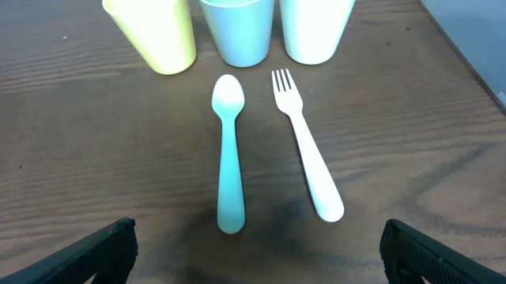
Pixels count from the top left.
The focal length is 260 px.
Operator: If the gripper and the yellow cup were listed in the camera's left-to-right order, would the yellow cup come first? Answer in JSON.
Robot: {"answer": "yes"}
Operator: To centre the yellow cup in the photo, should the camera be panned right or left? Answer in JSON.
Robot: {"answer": "left"}
